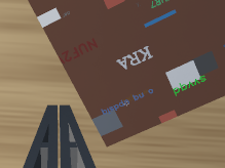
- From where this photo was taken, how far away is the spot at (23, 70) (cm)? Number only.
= 23.1
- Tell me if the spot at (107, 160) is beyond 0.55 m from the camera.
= No
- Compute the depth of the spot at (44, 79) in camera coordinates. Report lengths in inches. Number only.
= 9.2
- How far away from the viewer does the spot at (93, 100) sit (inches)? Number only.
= 8.4
